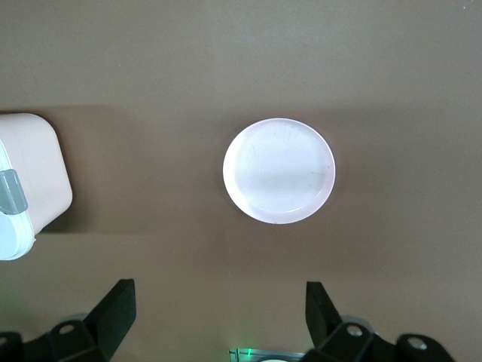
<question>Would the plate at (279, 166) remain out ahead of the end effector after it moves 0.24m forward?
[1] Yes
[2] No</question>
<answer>1</answer>
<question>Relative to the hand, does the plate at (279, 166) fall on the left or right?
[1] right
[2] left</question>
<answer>1</answer>
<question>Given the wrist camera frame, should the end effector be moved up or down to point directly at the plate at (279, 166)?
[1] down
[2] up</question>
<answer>2</answer>
